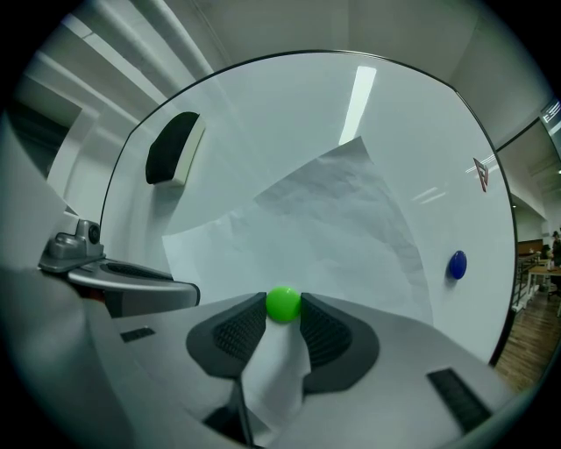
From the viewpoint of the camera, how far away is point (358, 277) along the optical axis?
0.313ft

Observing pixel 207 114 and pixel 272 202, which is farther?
pixel 207 114

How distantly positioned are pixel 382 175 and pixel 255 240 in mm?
134

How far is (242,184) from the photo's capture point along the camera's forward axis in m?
0.129

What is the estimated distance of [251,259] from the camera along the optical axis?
115 mm

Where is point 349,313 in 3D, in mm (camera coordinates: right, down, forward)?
(37, 49, 62)

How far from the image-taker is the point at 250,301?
9.2 cm

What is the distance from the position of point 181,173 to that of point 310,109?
0.179 meters

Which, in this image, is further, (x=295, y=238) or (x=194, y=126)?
(x=194, y=126)

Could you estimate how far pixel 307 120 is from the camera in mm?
128

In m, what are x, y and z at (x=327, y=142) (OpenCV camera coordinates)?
(0.046, -0.085, 0.119)

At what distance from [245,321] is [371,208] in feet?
0.427

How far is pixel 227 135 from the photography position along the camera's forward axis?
148 millimetres

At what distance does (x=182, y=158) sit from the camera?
0.132 m

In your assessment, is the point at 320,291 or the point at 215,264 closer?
the point at 320,291

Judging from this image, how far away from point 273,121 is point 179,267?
20.9 cm

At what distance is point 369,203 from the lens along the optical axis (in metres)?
0.102
